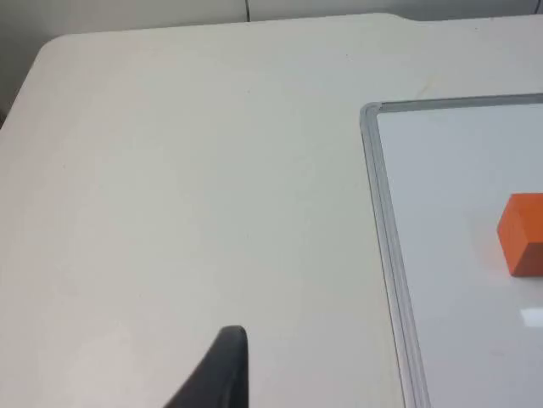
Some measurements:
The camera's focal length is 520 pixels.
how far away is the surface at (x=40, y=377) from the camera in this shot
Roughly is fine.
41 cm, roughly.
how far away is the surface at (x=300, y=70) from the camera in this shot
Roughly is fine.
66 cm, roughly.
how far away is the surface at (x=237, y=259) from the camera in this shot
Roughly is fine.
47 cm, roughly.
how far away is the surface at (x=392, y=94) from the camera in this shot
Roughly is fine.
62 cm, roughly.
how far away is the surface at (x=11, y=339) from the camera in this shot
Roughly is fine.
43 cm, roughly.
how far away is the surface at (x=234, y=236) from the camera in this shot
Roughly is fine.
49 cm, roughly.
